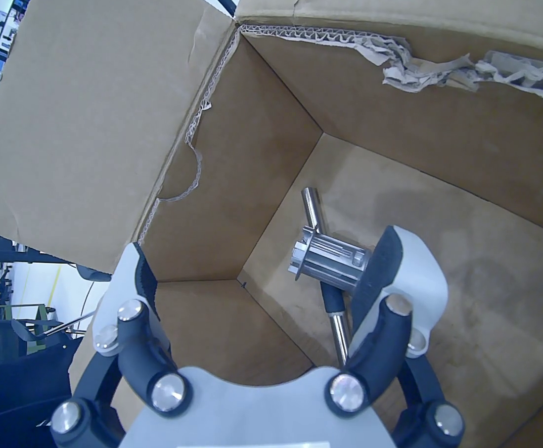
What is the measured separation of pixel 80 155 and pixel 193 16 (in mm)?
128

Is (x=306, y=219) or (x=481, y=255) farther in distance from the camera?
(x=306, y=219)

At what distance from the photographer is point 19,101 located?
148mm

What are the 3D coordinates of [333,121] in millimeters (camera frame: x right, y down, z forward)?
(59, -97, 225)

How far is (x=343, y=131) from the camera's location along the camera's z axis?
235 mm

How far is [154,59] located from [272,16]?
0.086 meters

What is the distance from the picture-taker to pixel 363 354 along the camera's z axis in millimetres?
69

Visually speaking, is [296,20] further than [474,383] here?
No

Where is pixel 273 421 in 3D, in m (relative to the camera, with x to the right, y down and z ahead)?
(0.000, 0.048, 0.057)

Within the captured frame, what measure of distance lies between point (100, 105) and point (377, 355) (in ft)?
0.705

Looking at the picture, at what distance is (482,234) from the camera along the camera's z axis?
0.187 m

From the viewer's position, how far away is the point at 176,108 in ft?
0.567

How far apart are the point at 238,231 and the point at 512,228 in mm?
247

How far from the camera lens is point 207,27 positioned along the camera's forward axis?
15.7cm

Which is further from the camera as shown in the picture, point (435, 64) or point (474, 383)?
point (474, 383)

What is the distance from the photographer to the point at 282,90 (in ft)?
0.688

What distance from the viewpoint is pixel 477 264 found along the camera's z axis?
0.187 m
